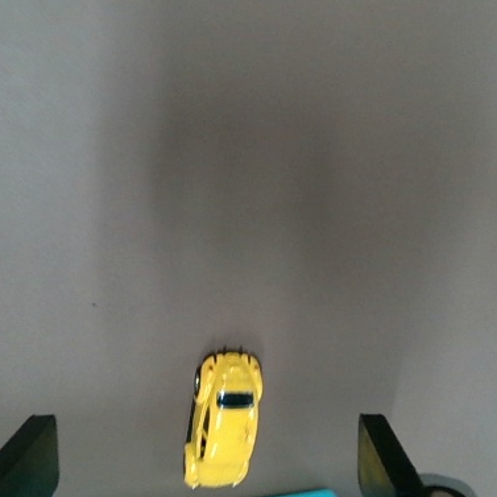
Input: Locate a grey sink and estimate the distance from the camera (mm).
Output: Can't see any grey sink.
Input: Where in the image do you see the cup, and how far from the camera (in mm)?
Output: Not found.
